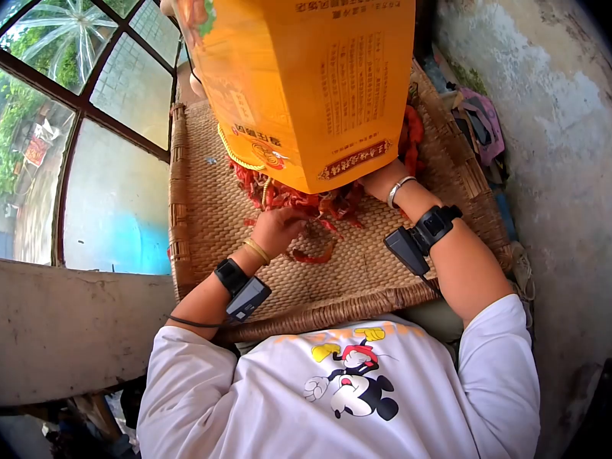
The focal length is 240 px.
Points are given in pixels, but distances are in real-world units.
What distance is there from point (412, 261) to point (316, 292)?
215 millimetres

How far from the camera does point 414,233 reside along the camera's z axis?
27.9 centimetres

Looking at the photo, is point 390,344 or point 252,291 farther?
point 252,291

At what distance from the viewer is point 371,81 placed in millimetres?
172

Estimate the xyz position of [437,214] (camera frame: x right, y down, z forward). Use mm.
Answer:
(158, -17, 251)

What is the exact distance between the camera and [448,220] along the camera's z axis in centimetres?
24.5

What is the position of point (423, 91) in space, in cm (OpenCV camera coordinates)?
(23.5, -26.5, 36.1)

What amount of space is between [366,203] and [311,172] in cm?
22.7

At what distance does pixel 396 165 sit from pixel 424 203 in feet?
0.251

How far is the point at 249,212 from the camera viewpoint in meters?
0.497

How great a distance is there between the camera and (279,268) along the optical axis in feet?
1.532

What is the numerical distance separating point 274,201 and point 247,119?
228 mm

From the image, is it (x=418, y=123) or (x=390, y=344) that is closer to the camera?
(x=390, y=344)

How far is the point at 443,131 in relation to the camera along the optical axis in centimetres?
34.2

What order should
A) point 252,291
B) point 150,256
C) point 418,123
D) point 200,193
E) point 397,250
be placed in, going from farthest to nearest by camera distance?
point 150,256, point 200,193, point 418,123, point 252,291, point 397,250

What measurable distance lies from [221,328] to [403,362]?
0.281 m

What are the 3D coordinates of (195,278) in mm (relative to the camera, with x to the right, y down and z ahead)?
(-212, 96, 414)

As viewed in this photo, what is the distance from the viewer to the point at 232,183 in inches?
20.34

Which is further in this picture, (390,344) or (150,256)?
(150,256)

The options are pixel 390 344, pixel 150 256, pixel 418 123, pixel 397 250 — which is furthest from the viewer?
pixel 150 256

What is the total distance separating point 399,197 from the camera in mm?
278

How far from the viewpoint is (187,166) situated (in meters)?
0.496

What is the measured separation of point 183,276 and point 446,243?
1.409ft
